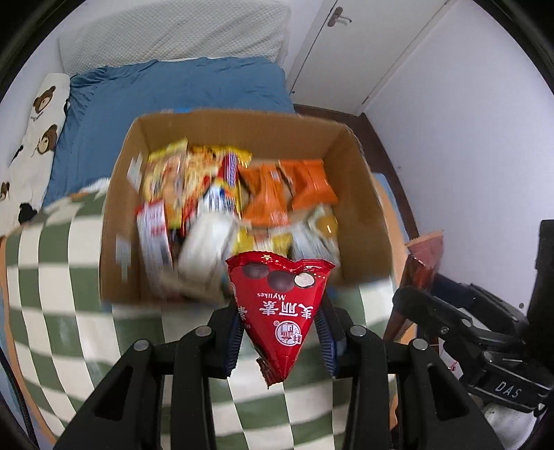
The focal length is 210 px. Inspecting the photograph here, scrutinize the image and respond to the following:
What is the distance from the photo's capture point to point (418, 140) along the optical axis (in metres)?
1.330

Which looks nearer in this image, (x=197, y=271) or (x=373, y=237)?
(x=197, y=271)

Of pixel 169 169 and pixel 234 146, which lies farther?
pixel 234 146

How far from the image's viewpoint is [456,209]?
1.152 m

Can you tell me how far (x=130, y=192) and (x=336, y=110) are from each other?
6.808 feet

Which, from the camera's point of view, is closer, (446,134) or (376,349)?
(376,349)

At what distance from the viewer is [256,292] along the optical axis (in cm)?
9.8

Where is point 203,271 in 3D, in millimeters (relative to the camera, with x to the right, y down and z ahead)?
(-82, 40, 218)

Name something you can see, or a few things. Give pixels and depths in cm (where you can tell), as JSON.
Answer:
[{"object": "green-and-white checked blanket", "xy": [69, 312]}, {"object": "orange packets", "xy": [294, 187], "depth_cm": 33.7}, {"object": "yellow packets", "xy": [173, 173], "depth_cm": 26.2}, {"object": "blue sheet", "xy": [173, 87], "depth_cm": 77.8}, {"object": "cardboard box", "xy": [118, 194], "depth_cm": 20.1}, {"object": "red cone-shaped chocolate packet", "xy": [280, 305], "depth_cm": 9.3}]

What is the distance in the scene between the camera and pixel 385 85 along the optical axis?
1.431 metres

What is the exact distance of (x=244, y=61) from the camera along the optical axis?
3.136ft

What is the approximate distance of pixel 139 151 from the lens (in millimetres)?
246

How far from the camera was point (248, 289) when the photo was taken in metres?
0.099

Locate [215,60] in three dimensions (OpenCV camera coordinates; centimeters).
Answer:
(-38.5, -104.3, 90.8)

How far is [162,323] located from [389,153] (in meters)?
2.056

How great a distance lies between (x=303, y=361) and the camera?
0.276 metres

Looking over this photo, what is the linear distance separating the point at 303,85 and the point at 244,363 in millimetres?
1859
